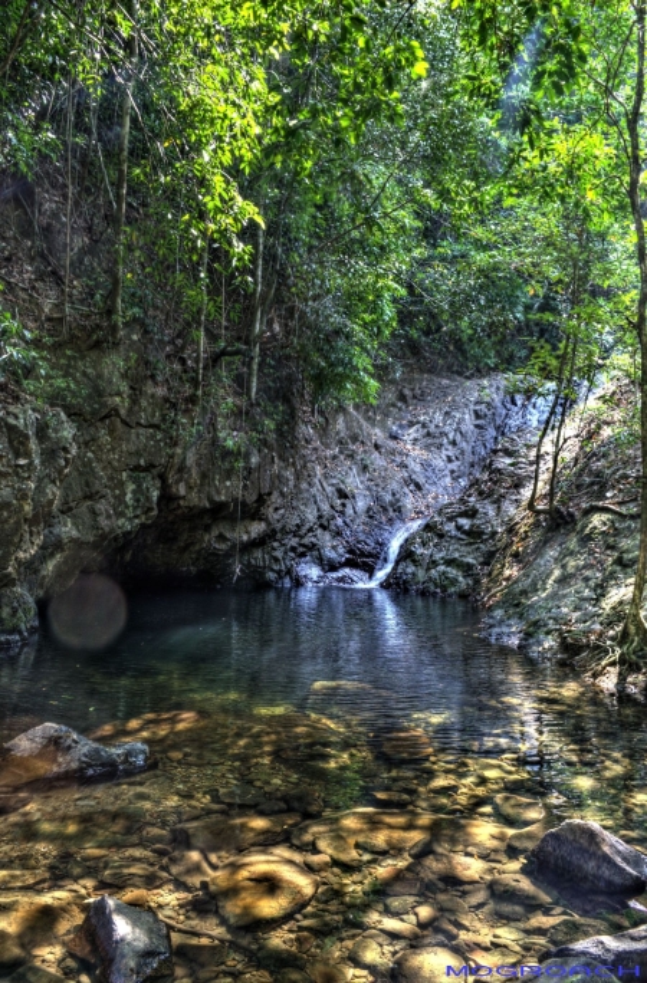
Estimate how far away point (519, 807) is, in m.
3.825
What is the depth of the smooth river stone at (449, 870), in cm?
317.5
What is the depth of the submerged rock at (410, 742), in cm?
498.8
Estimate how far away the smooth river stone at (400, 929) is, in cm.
272.1
